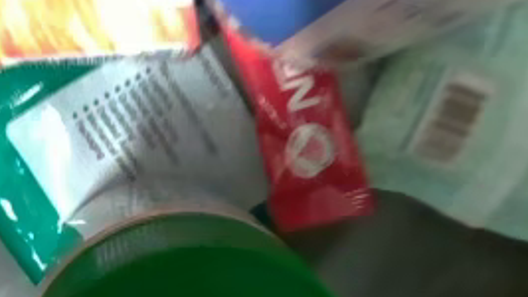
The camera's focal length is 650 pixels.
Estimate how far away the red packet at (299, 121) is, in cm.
18.7
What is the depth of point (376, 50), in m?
0.155
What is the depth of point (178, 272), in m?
0.109
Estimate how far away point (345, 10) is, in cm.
13.4
